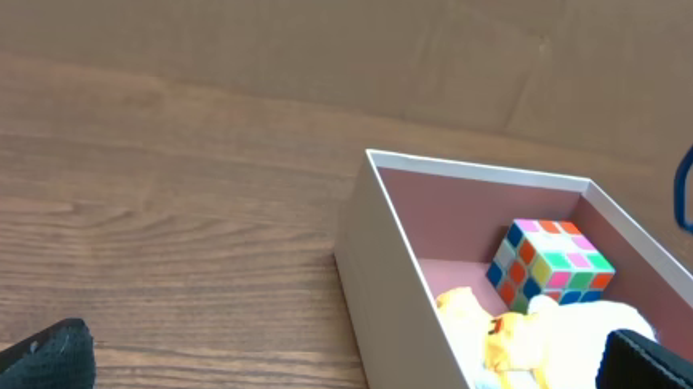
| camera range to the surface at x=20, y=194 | 0.36 meters |
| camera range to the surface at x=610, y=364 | 0.09 meters |
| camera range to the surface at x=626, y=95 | 0.68 meters |
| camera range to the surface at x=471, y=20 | 0.58 meters |
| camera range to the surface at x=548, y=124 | 0.68 meters |
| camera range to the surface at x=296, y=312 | 0.34 meters |
